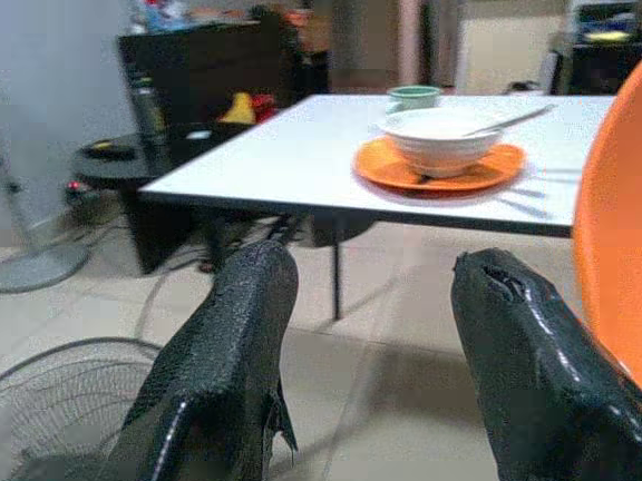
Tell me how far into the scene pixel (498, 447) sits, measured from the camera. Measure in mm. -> 73 mm
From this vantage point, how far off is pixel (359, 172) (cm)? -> 62.7 cm
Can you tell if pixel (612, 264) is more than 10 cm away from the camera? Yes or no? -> yes
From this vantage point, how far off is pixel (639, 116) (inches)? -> 7.6 in
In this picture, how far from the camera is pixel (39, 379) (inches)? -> 25.1 in
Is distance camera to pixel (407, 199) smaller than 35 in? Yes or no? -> yes
